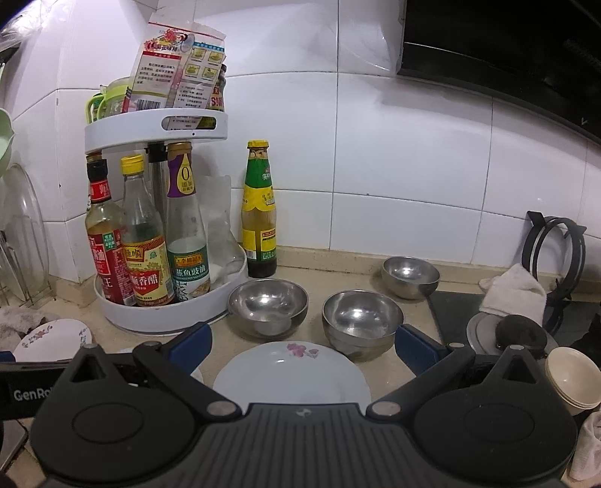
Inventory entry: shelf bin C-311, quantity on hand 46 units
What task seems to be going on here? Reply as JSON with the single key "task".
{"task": "handling or arranging dishes on a kitchen counter"}
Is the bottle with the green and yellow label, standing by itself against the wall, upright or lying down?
Upright
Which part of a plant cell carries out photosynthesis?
The chloroplast
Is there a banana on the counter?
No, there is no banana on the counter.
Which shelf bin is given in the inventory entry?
The shelf bin given is C-311.
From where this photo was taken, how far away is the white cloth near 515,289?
456 millimeters
